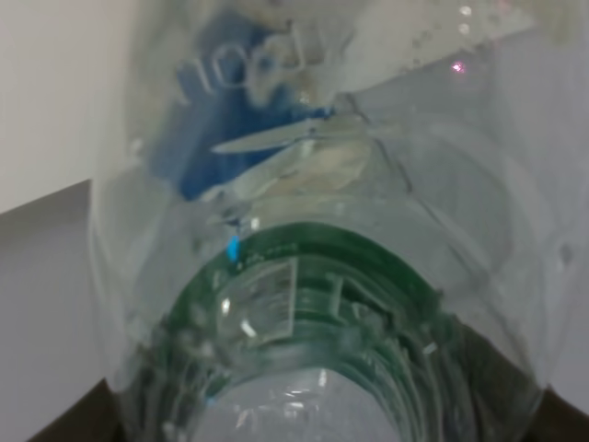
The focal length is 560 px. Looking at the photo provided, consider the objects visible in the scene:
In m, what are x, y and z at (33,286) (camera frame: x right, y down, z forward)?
(-0.157, 0.039, 0.337)

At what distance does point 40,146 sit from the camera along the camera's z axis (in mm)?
249

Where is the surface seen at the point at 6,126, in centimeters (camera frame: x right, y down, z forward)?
(-11.7, -3.8, 22.9)

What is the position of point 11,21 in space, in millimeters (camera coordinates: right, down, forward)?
(-96, -68, 191)

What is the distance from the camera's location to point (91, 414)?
0.091 metres

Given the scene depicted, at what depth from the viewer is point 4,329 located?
1.122 ft

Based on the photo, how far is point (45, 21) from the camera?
198 mm

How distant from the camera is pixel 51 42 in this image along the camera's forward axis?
0.205 metres

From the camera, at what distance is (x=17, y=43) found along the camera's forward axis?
0.198m

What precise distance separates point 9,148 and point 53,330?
0.163 m

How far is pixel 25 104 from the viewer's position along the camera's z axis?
0.733ft

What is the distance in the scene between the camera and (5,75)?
8.16 inches

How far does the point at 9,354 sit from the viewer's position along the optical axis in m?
0.350
